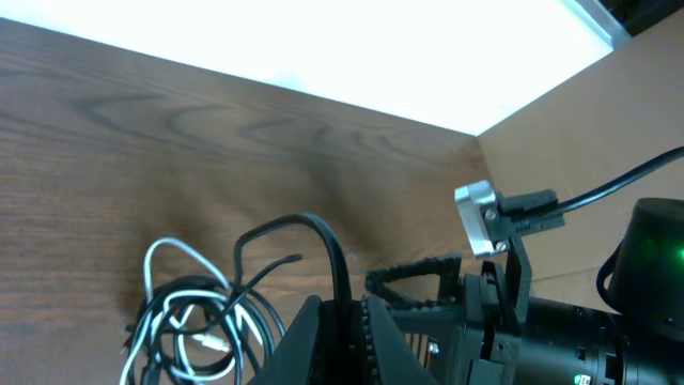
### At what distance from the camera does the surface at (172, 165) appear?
44.2 centimeters

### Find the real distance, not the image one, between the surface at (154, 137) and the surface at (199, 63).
14.8 centimeters

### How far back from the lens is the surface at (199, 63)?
52.0 centimeters

